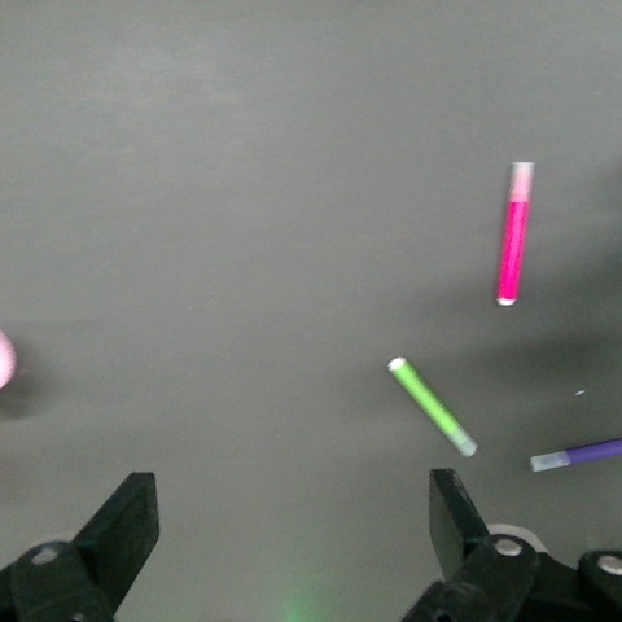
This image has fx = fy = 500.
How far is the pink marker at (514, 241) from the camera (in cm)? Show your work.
Real span ~ 13.0 cm
Opposite edges: (506, 304), (524, 163)
Span in pixels = sqrt((524 - 506)**2 + (304 - 163)**2) = 142 px
Distance = focal length * real span / span in pixels = 500 * 13.0 / 142 = 45.8 cm
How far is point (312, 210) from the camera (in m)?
0.471
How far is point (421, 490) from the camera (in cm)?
54.9
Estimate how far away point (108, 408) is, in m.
0.532
